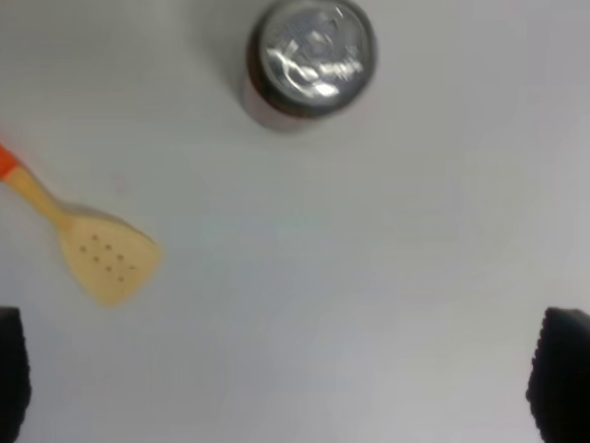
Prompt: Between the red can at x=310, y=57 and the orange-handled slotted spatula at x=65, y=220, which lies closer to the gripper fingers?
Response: In the comparison of the red can at x=310, y=57 and the orange-handled slotted spatula at x=65, y=220, the gripper's nearest is the red can.

